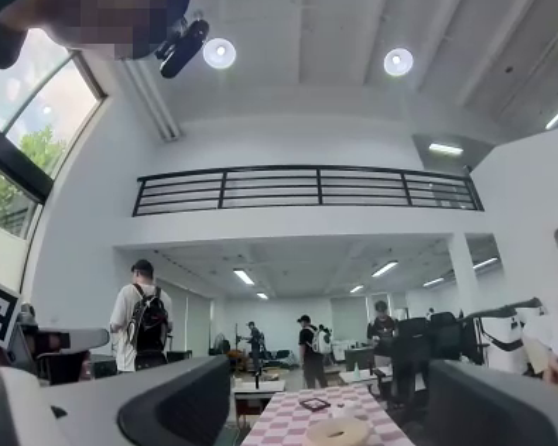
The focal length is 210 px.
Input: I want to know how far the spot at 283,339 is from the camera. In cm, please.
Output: ~650 centimetres
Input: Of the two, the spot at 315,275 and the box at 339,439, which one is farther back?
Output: the spot at 315,275
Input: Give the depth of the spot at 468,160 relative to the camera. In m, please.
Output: ~4.97 metres
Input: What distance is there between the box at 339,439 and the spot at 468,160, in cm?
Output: ~768 centimetres
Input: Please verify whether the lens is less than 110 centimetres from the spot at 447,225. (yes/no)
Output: no
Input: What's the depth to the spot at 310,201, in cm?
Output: ~337 centimetres
